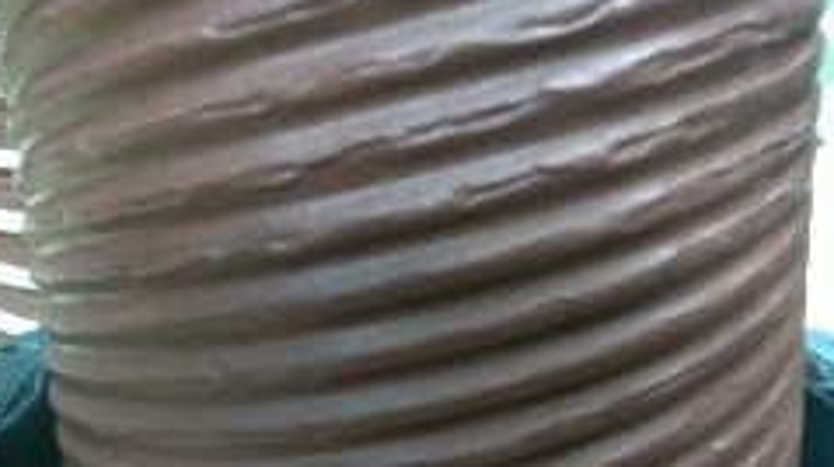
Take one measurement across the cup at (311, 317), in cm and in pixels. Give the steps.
Real size ≈ 6.2 cm
Edge pixels: (47, 317), (800, 317)
Size in pixels = 800 − 47 = 753 px
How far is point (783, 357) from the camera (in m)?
0.062
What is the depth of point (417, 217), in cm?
4.8
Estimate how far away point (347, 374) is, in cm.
5.1
